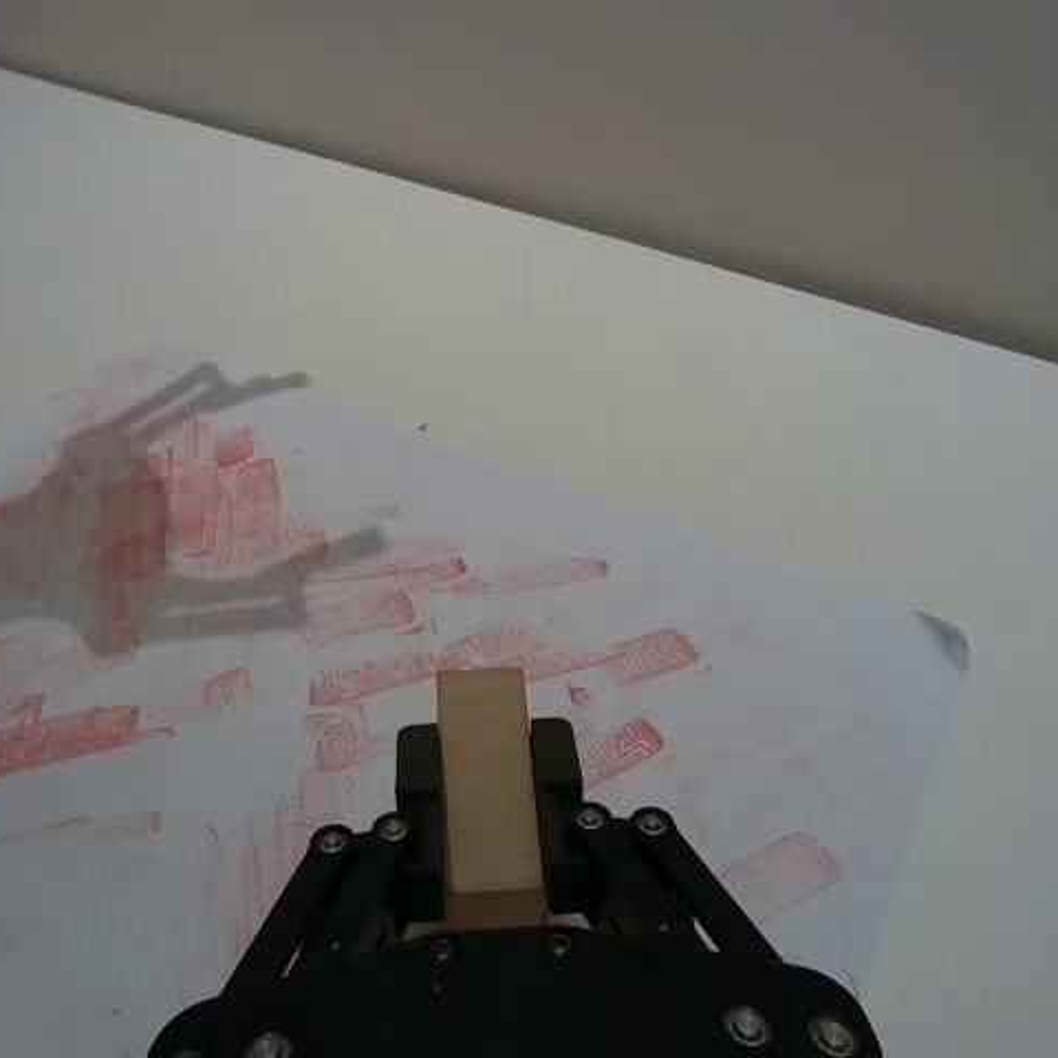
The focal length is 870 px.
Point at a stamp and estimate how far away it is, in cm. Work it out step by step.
Pixel: (483, 796)
Edges: (443, 800), (537, 796)
Span in pixels = √((537 − 443)² + (800 − 796)²) = 94 px
Real span ≈ 1.7 cm
Depth = focal length × real span / span in pixels = 870 × 1.7 / 94 = 15.7 cm
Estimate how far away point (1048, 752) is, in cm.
18.9
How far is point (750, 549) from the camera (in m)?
0.233
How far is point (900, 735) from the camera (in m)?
0.196
